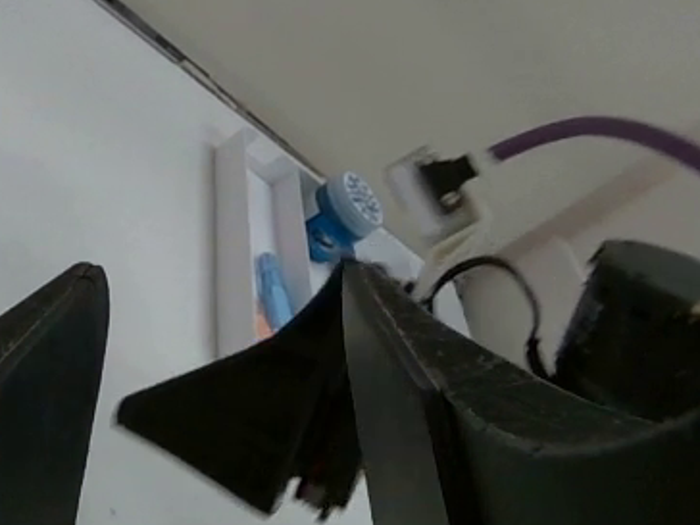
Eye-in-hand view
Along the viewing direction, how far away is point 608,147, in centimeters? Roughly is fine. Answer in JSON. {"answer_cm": 98}
